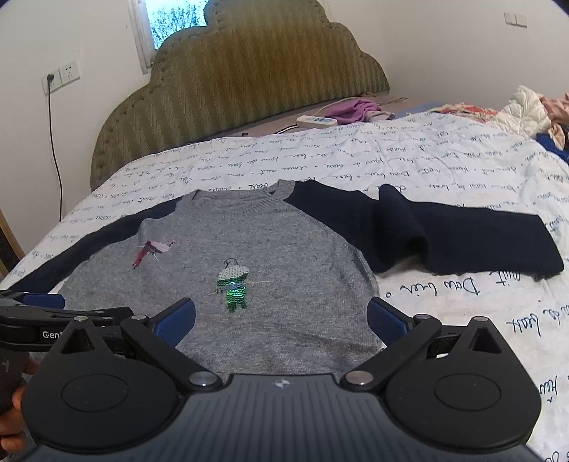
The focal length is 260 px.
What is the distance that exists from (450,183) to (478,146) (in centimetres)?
20.8

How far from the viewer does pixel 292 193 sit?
0.402 meters

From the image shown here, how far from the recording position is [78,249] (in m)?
0.345

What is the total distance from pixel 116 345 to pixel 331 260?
22.2 cm

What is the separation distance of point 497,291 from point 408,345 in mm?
199

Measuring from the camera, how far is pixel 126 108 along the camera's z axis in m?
0.846

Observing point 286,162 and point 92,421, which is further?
point 286,162

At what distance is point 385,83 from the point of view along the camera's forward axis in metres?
1.774

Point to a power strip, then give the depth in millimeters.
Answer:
[317,122], 929 millimeters

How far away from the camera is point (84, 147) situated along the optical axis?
811 mm

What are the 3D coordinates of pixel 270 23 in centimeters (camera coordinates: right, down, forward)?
(-6.0, -111.1, 104.8)

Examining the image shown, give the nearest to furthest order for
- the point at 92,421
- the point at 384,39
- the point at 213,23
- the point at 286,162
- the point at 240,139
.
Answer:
the point at 92,421 < the point at 286,162 < the point at 240,139 < the point at 213,23 < the point at 384,39

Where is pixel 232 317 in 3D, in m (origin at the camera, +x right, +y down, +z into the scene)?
(-0.044, 0.071, 0.226)

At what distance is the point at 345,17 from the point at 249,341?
201.2 centimetres

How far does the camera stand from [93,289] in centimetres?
27.7

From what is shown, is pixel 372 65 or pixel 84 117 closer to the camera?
pixel 84 117

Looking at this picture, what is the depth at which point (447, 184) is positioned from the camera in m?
0.349

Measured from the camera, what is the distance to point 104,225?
1.486ft
